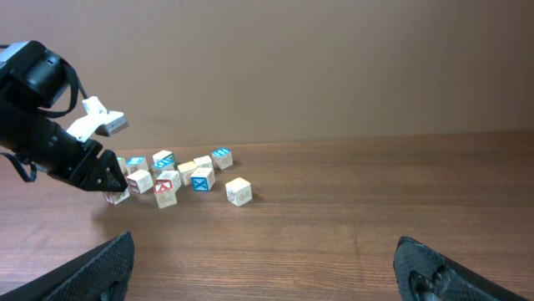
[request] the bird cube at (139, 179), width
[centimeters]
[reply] 4.1 centimeters.
